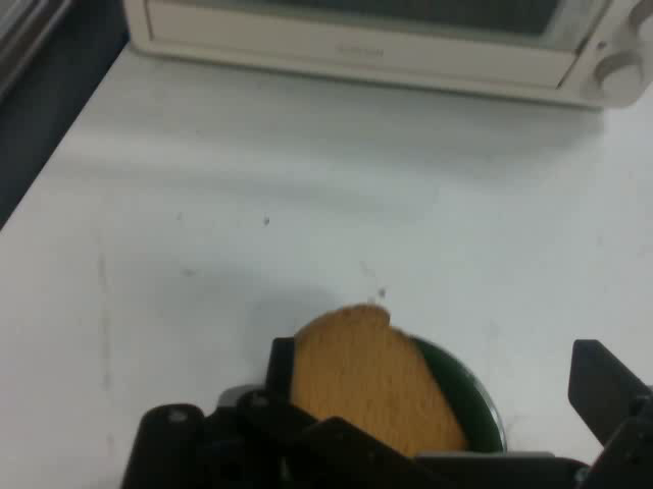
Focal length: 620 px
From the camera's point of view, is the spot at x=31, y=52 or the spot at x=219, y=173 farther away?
the spot at x=31, y=52
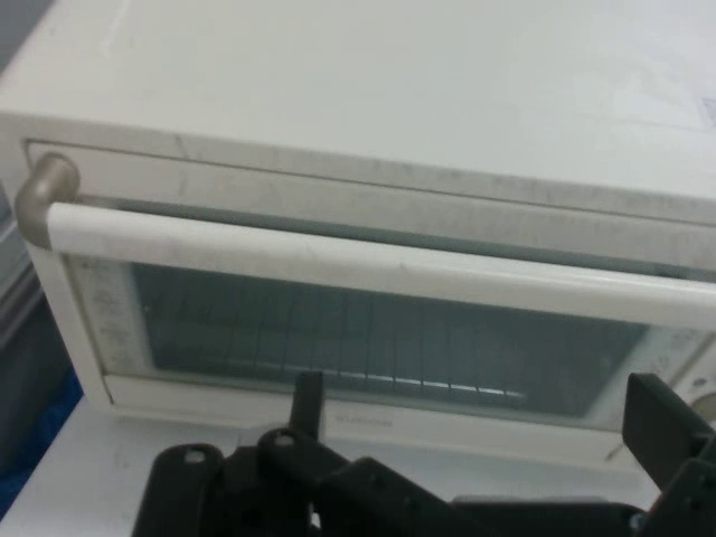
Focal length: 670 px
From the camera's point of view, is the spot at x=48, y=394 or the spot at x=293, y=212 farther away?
the spot at x=48, y=394
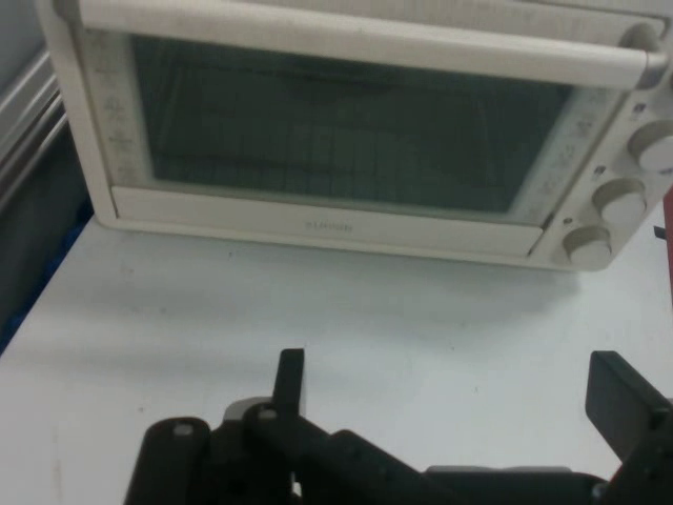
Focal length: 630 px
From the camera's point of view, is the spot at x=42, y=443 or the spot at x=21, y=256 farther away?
the spot at x=21, y=256
